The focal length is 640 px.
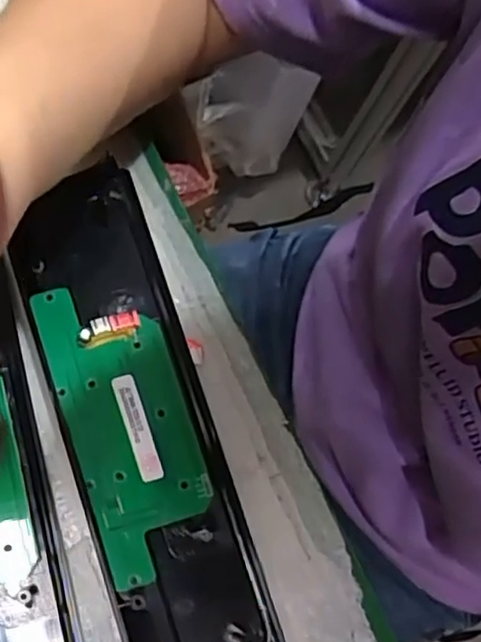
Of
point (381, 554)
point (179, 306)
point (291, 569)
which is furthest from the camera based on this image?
point (381, 554)

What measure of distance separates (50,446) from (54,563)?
53 mm

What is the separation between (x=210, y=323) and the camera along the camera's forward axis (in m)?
0.323

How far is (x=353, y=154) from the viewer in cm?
116.8

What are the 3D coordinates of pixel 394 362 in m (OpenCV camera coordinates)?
(0.079, 0.024, 0.351)

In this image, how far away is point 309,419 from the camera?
1.488 ft

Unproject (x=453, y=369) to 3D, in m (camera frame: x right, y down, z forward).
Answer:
(0.097, 0.025, 0.315)

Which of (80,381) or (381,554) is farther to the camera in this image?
(381,554)

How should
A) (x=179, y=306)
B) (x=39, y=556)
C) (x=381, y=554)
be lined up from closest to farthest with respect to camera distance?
(x=39, y=556)
(x=179, y=306)
(x=381, y=554)

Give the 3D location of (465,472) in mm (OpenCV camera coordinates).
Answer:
(108, 76, 323)

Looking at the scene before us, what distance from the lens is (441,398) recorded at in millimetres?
325

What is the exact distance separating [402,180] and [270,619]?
207 millimetres

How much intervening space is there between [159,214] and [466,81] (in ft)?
0.461

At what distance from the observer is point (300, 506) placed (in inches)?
11.80

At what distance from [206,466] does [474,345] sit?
12.9cm

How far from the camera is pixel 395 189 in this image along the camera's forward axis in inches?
12.91

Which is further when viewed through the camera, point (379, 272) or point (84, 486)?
point (379, 272)

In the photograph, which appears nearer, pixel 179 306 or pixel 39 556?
pixel 39 556

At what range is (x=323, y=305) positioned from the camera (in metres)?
0.488

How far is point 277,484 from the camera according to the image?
0.300 m

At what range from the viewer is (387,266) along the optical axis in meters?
0.337

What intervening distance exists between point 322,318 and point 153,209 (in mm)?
193

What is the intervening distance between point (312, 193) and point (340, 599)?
1086 millimetres
